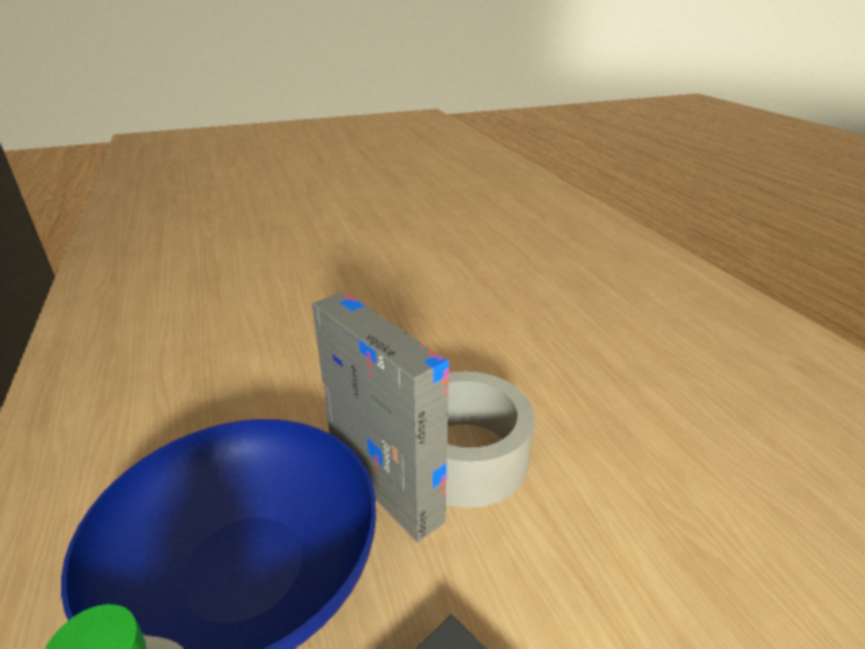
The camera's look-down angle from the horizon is 33 degrees.
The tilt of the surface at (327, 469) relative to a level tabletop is 48 degrees.
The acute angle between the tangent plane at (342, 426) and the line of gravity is 0 degrees.
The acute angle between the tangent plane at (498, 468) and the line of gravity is 0 degrees.
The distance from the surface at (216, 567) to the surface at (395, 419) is 15.9 centimeters.
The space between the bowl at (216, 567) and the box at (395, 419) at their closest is 0.9 centimeters.
